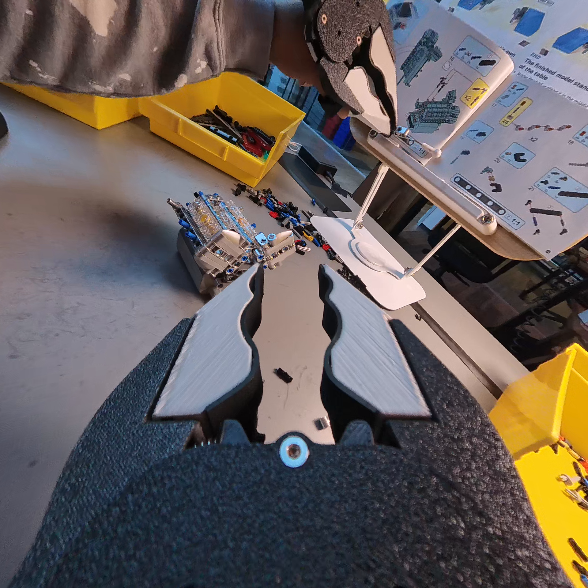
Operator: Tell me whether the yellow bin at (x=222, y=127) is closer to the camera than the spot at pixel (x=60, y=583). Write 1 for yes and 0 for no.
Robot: 0
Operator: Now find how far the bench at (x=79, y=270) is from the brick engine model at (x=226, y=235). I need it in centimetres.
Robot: That's roughly 13.2 cm.
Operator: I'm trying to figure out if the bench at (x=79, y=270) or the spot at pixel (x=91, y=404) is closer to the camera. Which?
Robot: The nearer one is the spot at pixel (x=91, y=404).
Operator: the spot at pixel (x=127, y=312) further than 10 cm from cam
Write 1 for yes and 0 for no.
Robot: 1
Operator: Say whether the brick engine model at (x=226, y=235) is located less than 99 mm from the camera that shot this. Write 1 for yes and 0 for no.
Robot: 0
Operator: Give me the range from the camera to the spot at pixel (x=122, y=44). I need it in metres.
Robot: About 0.230 m.
